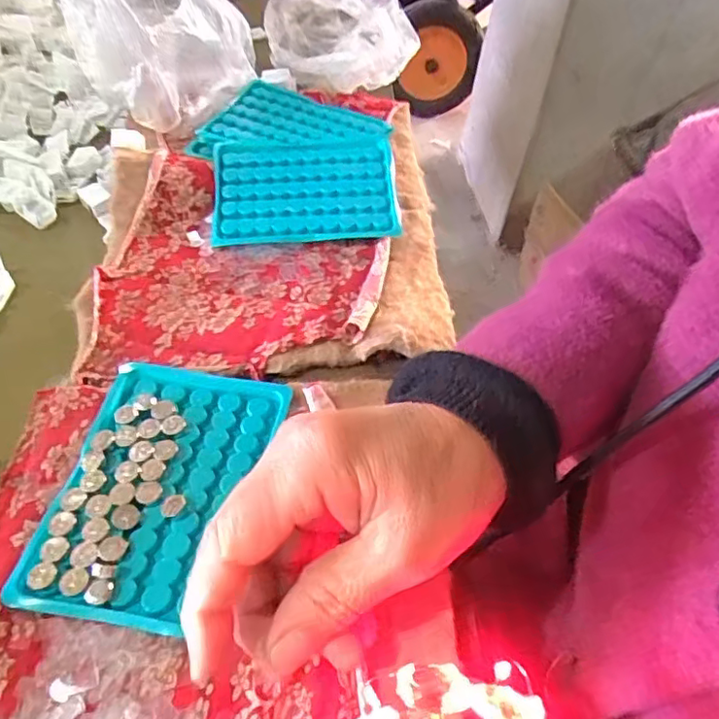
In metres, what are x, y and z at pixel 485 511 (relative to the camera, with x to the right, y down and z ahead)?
(0.046, 0.055, 0.215)

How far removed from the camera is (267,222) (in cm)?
41.0

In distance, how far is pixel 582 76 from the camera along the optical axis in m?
1.154

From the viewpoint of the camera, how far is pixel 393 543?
8.02 inches

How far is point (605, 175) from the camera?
1.309 m

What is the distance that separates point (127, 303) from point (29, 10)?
1.465 feet

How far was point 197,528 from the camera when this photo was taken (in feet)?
0.899

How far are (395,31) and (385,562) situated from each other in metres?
0.502

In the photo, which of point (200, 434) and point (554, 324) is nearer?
point (554, 324)

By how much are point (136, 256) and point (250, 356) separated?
0.115 m

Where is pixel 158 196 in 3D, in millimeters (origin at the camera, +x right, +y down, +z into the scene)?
(-140, -114, 415)

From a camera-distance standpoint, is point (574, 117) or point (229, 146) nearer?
point (229, 146)

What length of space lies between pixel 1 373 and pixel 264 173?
0.710 feet

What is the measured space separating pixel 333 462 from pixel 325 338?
0.159 m

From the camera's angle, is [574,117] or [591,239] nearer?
[591,239]

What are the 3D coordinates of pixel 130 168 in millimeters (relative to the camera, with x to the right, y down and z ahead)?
(-157, -131, 407)

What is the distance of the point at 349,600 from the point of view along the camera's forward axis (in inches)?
8.19

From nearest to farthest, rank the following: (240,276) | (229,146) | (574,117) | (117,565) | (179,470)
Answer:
(117,565) → (179,470) → (240,276) → (229,146) → (574,117)

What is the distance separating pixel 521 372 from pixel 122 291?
9.84 inches

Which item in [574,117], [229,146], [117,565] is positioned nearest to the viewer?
[117,565]

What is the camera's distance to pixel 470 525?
213 mm

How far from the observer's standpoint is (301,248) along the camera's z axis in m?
0.407

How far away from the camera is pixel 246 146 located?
445mm
